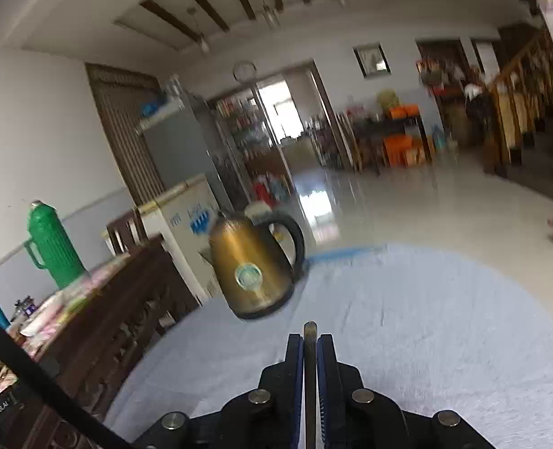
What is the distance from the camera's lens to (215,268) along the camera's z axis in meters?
0.574

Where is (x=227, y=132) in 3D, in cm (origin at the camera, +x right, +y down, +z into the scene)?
(-70.4, -130.9, 373.9)

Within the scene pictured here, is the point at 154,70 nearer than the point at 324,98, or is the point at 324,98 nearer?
the point at 154,70

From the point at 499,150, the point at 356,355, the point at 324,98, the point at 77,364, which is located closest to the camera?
the point at 356,355

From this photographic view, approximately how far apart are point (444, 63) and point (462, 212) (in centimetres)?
349.9

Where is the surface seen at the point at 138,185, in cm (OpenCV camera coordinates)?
(-130.9, -41.0, 240.3)

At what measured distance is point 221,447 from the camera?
5.1 centimetres

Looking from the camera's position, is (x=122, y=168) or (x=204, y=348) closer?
(x=204, y=348)

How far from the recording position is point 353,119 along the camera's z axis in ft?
12.785

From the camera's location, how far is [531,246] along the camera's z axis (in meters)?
1.130

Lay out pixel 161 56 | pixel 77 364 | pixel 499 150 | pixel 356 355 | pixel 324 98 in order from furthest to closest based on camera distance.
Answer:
pixel 324 98, pixel 161 56, pixel 499 150, pixel 77 364, pixel 356 355

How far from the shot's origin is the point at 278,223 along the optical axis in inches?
23.17

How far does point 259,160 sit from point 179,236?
2.916 meters

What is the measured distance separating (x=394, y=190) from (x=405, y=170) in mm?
852

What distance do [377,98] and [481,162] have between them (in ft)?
6.198

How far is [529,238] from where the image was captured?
3.950 ft

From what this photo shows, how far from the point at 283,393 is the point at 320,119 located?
4.701m

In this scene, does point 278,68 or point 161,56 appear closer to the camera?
point 161,56

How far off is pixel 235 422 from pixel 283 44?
4.695 metres

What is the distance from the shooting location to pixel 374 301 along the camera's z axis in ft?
1.531

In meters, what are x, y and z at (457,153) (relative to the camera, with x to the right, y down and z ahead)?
(2.691, -1.205, 3.485)

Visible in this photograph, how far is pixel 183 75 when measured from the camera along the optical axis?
3.917 metres

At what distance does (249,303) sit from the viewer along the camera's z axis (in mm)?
551
